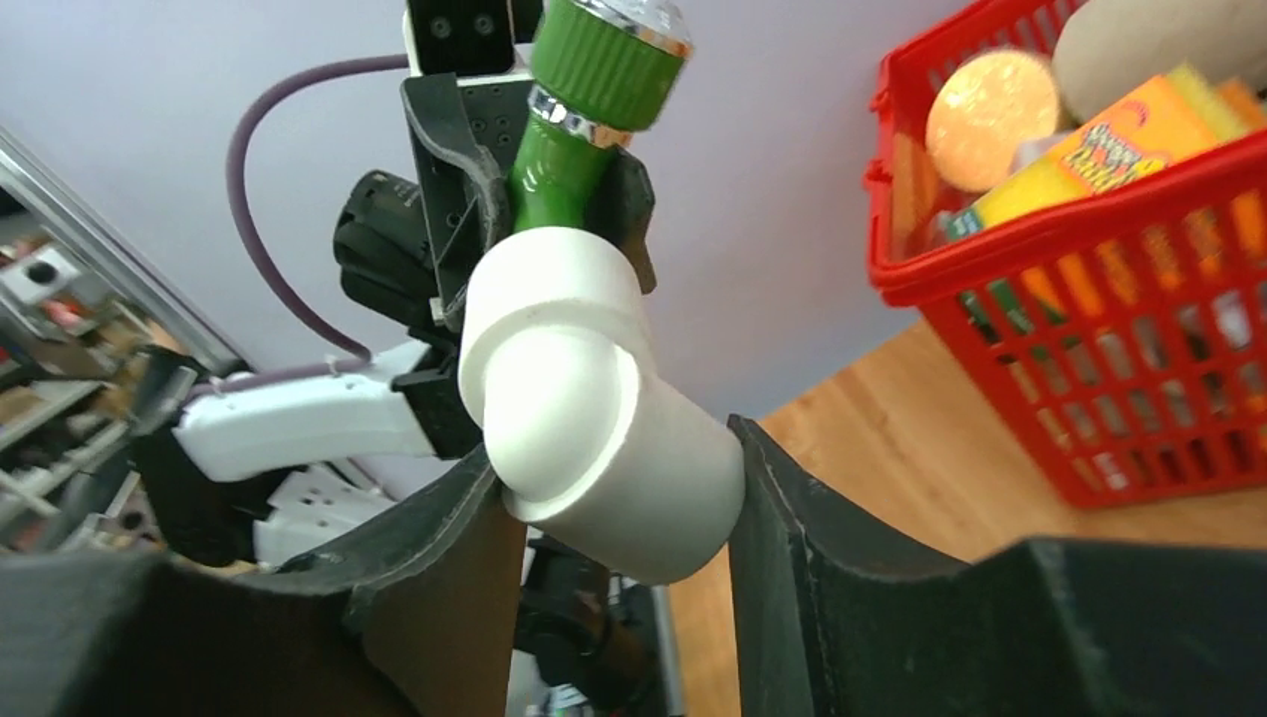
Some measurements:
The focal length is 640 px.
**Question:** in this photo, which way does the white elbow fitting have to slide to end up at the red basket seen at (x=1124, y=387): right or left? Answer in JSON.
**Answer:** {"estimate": "right"}

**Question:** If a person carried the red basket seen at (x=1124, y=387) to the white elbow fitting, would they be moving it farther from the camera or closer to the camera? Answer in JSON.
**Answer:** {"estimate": "closer"}

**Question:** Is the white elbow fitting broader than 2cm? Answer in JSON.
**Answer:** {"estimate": true}

